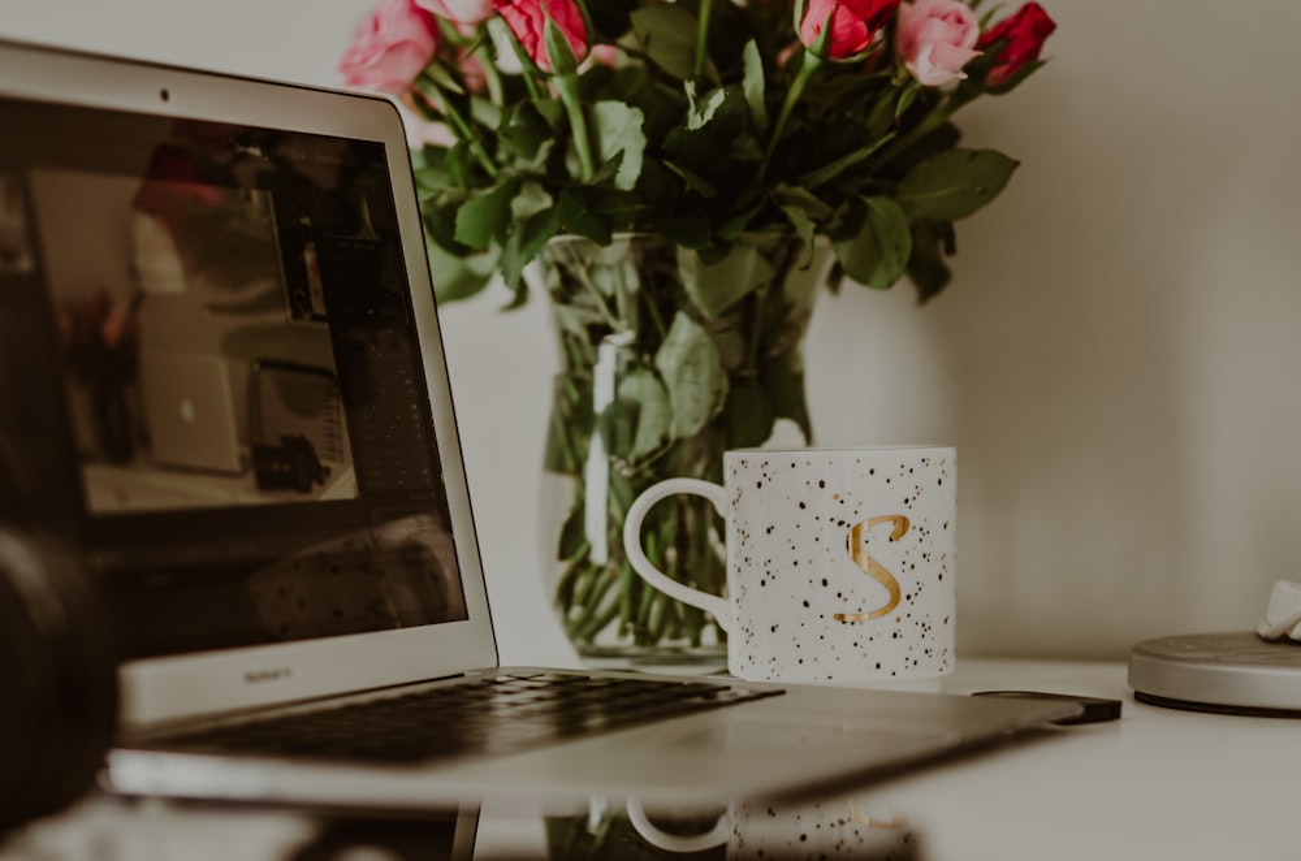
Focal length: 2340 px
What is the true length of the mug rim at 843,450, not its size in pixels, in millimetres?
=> 91 millimetres
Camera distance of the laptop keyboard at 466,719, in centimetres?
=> 78.6 centimetres
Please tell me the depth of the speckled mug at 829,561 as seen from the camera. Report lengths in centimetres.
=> 90.9 centimetres
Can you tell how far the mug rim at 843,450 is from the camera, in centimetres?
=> 91.5 centimetres
